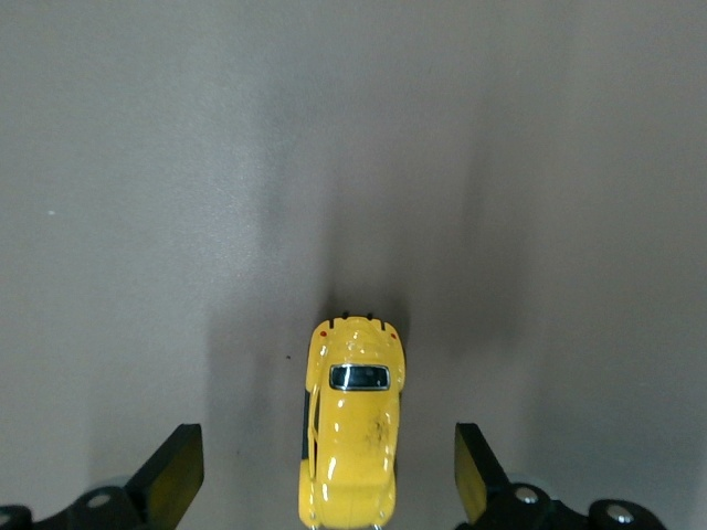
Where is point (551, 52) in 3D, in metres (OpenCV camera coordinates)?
(0.093, -0.104, 0.203)

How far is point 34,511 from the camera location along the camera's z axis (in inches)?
8.14

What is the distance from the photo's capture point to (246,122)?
0.193 meters

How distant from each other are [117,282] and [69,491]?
108mm

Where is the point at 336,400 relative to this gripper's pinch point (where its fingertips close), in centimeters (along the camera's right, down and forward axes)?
(0.2, -0.8, 1.5)

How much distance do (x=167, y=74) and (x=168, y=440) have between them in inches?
5.94

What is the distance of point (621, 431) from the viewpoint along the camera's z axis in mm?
236

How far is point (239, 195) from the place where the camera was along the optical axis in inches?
7.75

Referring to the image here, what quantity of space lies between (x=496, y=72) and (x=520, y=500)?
181mm

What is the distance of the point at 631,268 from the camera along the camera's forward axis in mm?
223

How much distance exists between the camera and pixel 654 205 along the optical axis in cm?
21.9

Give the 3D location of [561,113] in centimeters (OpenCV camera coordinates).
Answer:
(10.0, -7.7, 20.8)

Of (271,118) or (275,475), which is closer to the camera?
(271,118)

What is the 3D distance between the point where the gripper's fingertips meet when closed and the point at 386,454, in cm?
3.3

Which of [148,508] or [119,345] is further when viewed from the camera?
[119,345]

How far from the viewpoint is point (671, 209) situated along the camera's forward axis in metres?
0.221

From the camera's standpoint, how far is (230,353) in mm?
206

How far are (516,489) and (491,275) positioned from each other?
12.3 centimetres

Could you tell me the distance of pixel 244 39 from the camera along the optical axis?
188mm

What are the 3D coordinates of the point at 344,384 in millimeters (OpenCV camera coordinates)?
(-5, 48, 179)

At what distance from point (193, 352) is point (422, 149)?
5.74 inches

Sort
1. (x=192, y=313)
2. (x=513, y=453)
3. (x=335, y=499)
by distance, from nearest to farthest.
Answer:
(x=335, y=499) → (x=192, y=313) → (x=513, y=453)

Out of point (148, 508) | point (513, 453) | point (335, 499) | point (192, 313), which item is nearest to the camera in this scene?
point (148, 508)

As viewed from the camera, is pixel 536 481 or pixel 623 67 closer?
pixel 623 67

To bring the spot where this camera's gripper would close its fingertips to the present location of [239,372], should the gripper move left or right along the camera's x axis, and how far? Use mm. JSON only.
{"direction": "left", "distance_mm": 47}

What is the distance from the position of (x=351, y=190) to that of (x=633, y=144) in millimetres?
145

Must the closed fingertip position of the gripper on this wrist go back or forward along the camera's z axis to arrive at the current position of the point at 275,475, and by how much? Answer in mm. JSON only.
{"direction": "forward", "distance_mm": 53}
